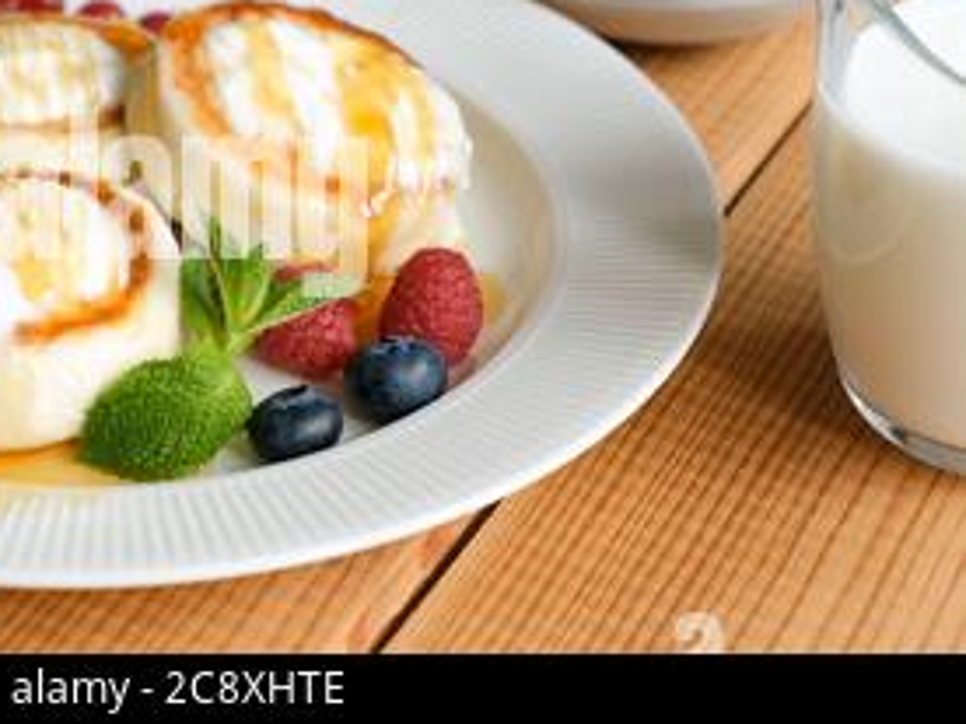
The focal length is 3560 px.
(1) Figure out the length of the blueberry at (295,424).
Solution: 1.9 cm
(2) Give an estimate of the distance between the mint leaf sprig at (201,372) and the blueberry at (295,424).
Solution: 2.2 cm
